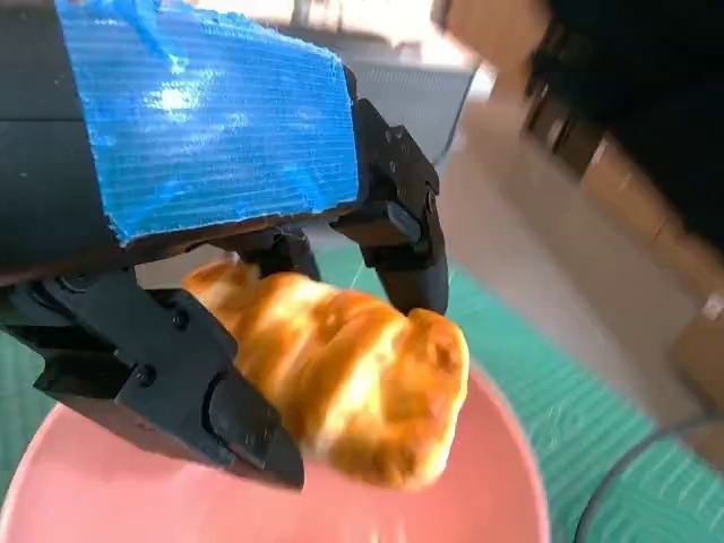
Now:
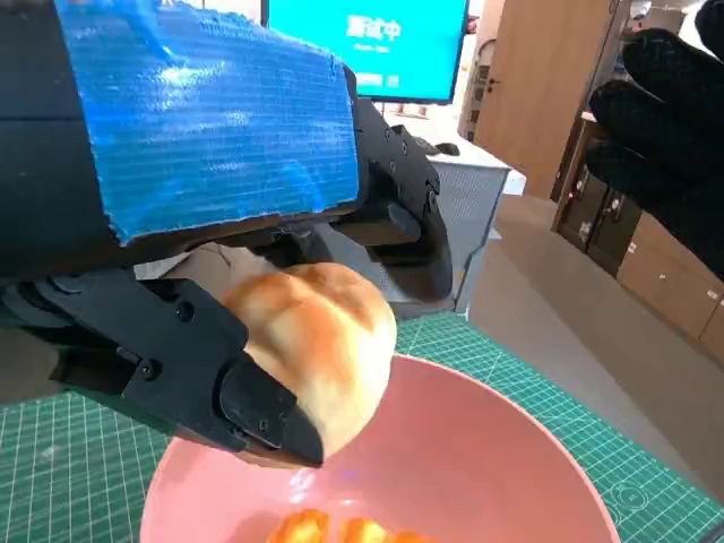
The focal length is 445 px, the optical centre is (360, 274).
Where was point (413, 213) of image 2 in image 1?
on the gripper
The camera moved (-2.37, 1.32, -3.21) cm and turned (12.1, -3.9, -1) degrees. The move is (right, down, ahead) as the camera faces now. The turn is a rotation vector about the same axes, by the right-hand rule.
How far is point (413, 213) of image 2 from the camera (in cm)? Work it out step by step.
In image 1: it moves with the camera, so can't triangulate
Depth by eye ≈ 12.5 cm
